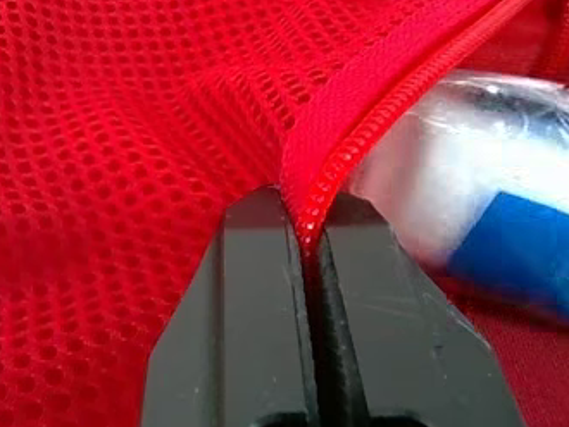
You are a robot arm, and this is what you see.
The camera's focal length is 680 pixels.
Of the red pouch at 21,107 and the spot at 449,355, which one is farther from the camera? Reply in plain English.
Ranking the spot at 449,355 and the red pouch at 21,107 by depth, the farther comes out as the red pouch at 21,107.
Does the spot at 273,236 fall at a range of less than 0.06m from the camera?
Nope.
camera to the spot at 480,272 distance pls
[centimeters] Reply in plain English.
Relative to the camera, the spot at 480,272 sits at a depth of 11.5cm.
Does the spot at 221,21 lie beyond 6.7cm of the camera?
Yep.
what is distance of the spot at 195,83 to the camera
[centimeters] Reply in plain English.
In this image, the depth of the spot at 195,83 is roughly 12.5cm.
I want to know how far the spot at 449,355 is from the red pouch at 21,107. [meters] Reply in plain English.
The 3D distance between the spot at 449,355 and the red pouch at 21,107 comes to 0.087m.
